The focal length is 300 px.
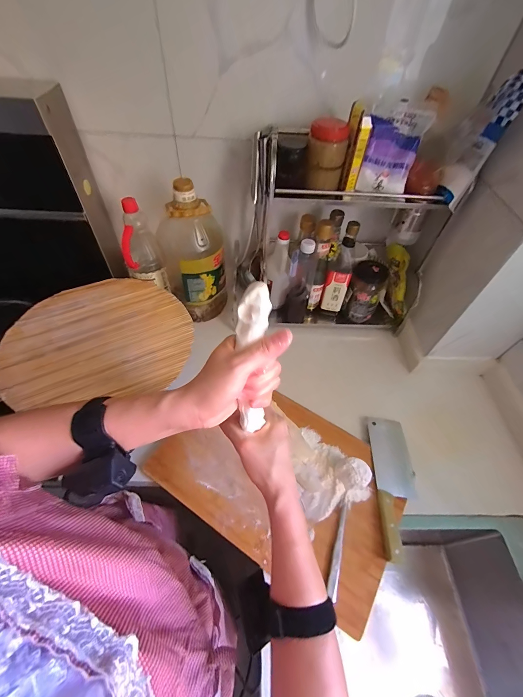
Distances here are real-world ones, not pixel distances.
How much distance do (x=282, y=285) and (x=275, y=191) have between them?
230 mm

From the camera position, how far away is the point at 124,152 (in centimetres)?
66.8

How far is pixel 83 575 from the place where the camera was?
0.238 m

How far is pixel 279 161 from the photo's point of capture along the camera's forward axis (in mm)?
593

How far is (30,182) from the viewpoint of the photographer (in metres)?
0.655

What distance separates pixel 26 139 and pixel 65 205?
0.167 m

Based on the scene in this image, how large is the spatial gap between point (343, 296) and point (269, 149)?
388 mm

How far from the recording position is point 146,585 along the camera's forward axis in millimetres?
278

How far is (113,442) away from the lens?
0.310 meters

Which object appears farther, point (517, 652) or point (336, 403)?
point (336, 403)

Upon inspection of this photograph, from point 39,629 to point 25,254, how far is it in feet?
3.341

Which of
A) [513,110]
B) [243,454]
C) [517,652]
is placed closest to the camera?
[243,454]

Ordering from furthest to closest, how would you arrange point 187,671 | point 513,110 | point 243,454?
1. point 513,110
2. point 243,454
3. point 187,671

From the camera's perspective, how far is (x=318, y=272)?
81.5cm

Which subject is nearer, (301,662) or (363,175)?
(301,662)

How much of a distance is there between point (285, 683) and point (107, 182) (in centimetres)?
91.8

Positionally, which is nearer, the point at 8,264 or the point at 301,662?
the point at 301,662

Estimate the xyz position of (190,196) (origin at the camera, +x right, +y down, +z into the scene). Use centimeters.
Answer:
(-14.8, -31.7, 62.9)

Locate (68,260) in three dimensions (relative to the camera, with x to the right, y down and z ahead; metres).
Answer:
(-0.604, -0.275, 0.934)

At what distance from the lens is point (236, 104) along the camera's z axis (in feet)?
2.200

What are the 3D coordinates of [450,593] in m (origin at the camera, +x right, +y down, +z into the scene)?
(0.430, 0.557, 0.673)

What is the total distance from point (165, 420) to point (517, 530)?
69.6 cm

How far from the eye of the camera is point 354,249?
0.794 meters
